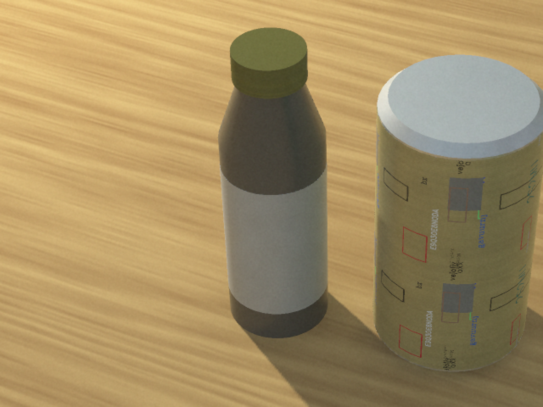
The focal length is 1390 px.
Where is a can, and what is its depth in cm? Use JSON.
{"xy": [456, 209], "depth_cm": 52.7}
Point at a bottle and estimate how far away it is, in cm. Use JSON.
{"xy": [274, 187], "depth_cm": 55.4}
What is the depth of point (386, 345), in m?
0.597
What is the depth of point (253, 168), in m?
0.549
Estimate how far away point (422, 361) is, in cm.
58.5
